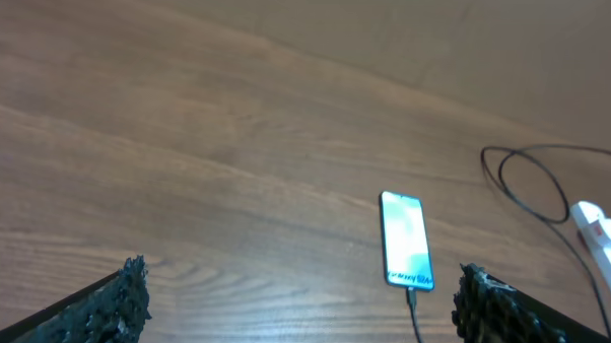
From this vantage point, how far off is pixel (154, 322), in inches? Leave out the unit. 14.3
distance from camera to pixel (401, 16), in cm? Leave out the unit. 68.1
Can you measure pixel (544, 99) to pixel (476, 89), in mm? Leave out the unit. 169
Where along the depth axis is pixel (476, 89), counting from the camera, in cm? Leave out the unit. 79.1
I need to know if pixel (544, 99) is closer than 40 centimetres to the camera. no
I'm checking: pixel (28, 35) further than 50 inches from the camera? no
